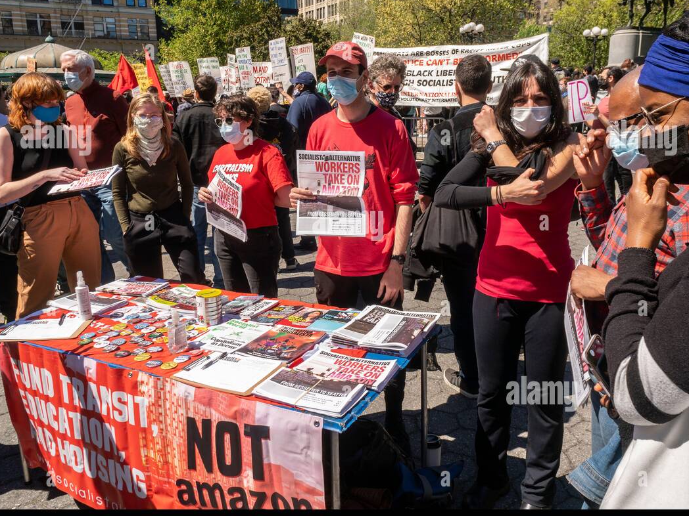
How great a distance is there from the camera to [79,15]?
60.9 meters

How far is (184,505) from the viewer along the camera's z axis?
8.19 feet

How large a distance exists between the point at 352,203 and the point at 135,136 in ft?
7.58

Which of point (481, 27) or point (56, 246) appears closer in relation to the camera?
point (56, 246)

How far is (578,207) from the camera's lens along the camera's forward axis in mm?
2982

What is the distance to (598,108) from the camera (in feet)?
7.61

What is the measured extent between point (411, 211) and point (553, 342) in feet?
3.72

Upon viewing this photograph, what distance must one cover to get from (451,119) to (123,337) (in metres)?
2.51

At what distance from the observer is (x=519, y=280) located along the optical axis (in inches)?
103

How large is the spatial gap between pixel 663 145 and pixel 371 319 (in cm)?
185

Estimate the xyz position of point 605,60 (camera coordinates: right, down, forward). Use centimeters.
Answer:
(1974, -1497, 4090)

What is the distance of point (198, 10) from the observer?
1705 inches

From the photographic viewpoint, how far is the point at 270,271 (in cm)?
435

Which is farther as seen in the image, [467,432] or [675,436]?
[467,432]

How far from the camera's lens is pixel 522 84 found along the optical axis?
8.66ft

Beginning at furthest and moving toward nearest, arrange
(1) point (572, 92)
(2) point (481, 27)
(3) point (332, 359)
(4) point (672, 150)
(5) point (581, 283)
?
(2) point (481, 27) > (1) point (572, 92) > (3) point (332, 359) > (5) point (581, 283) > (4) point (672, 150)

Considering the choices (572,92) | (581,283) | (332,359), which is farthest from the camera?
(572,92)

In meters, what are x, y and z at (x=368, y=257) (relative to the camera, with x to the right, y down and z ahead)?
(0.15, 0.00, 3.36)

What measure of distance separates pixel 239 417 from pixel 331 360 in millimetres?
499

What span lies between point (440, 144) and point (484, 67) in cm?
76

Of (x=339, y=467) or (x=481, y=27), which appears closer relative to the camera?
(x=339, y=467)

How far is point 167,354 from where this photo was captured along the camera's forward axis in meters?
2.69

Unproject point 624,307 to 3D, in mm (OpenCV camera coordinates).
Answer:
(700, 124, 1358)
